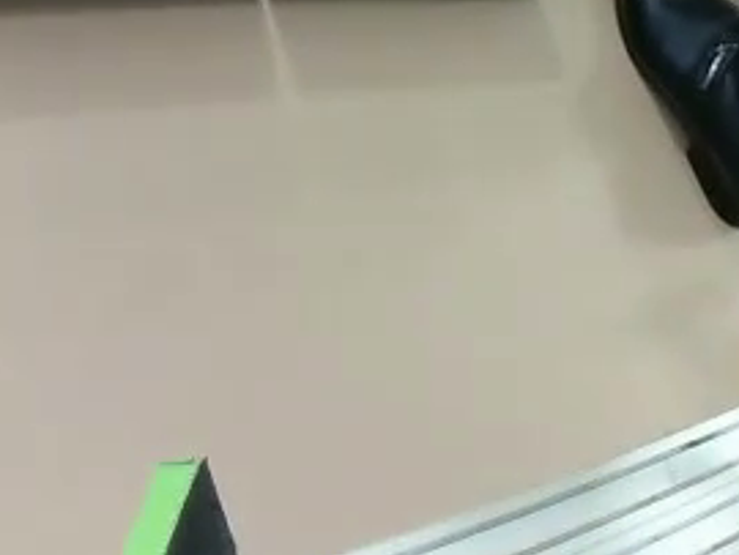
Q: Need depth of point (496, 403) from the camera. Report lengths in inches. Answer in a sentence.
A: The camera is 23.7 inches from point (496, 403).
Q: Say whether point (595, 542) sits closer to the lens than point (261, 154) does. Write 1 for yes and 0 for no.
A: 0
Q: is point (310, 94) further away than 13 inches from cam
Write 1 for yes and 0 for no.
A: 1
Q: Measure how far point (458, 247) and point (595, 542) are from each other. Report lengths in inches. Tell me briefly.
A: Around 11.2 inches.
